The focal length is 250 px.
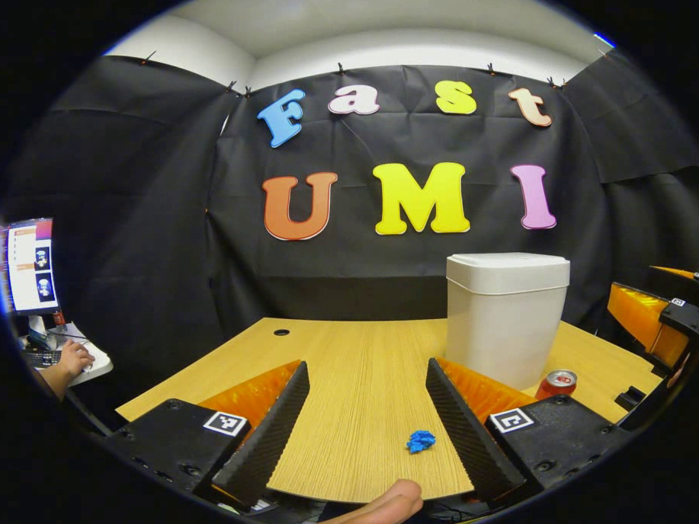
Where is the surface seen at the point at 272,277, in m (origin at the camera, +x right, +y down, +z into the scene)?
(-0.271, 0.061, 0.824)

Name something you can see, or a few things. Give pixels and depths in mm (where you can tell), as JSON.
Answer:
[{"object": "wooden desktop", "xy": [358, 364], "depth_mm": 501}, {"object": "pop can", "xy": [557, 383]}, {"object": "crumpled paper", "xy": [420, 441], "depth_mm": 231}, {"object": "garbage bin", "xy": [505, 318], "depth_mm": 286}, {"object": "monitor", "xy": [31, 265]}]

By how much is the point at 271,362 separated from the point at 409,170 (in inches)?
31.35

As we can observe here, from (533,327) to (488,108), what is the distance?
40.35 inches

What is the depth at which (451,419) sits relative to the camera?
8.7cm

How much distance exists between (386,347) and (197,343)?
0.688m

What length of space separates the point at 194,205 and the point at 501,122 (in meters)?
1.276

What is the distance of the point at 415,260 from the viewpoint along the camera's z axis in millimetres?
778

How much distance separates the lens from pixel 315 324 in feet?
2.513

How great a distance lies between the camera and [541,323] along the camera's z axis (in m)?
0.276

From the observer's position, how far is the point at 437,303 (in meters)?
0.772

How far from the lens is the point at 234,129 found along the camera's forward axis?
837mm

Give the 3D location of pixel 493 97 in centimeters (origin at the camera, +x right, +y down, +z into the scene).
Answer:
(62.5, -86.0, 70.8)

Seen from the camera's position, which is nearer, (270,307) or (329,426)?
(329,426)

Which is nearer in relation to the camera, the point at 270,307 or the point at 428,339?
the point at 428,339

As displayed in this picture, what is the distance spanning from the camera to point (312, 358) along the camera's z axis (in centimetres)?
53.6

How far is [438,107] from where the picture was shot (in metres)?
0.757
